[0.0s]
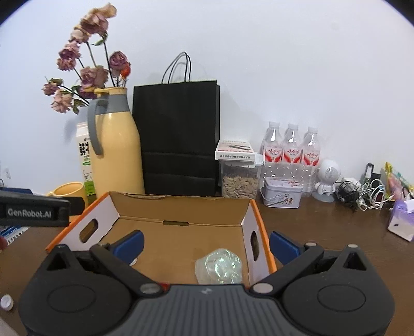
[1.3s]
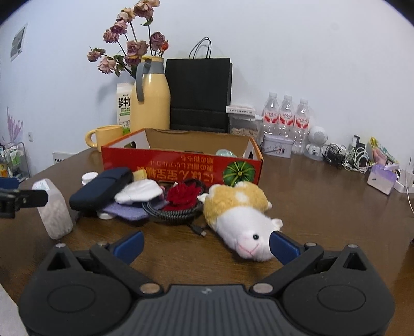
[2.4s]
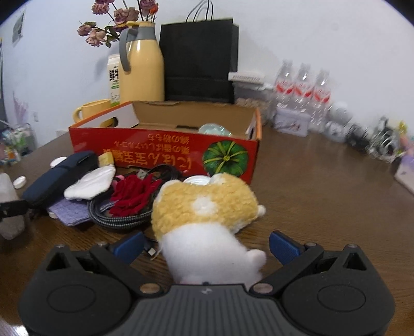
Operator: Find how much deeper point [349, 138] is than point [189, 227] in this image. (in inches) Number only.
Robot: 14.9
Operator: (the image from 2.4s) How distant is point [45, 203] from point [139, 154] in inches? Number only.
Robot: 6.0
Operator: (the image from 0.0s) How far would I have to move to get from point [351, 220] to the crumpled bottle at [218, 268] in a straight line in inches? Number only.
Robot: 17.3
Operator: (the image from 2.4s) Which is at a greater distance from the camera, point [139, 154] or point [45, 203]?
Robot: point [139, 154]
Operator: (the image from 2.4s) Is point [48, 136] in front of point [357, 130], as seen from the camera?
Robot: nope
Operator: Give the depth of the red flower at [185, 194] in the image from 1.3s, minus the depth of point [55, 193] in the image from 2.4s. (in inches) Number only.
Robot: 3.1
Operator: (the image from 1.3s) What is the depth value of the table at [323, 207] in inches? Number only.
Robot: 13.5
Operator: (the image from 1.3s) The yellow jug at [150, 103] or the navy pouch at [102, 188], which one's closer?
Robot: navy pouch
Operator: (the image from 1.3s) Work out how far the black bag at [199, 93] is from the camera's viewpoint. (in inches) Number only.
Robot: 25.1
